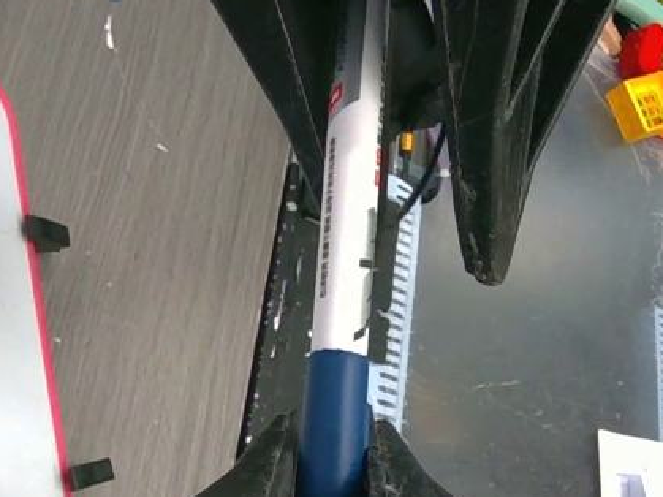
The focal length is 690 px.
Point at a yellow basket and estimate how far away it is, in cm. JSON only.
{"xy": [651, 103], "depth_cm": 81.3}
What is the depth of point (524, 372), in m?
0.629
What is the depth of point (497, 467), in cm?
58.2
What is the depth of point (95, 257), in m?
0.438
